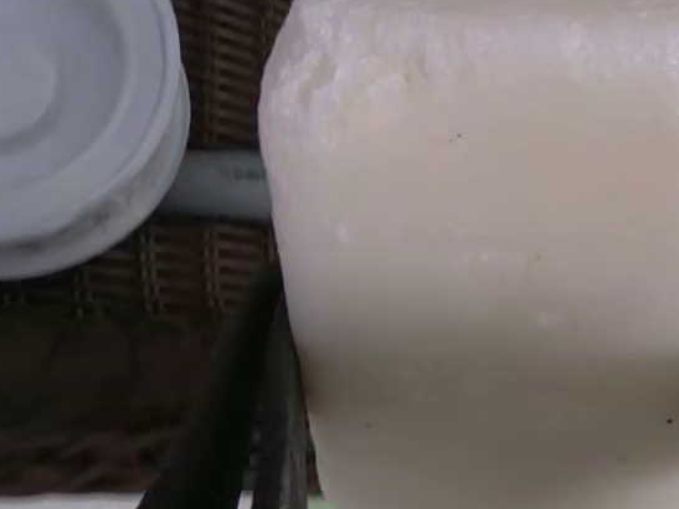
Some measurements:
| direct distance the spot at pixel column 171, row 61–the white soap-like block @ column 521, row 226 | 18.7 cm |
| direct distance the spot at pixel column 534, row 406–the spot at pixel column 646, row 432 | 1.5 cm |
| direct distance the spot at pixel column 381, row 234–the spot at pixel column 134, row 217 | 18.8 cm |
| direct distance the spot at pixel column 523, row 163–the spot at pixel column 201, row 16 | 24.7 cm |
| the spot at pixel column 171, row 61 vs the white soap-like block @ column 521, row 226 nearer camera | the white soap-like block @ column 521, row 226 |
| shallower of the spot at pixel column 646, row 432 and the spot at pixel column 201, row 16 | the spot at pixel column 646, row 432 |
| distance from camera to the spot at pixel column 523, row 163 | 8.1 cm |
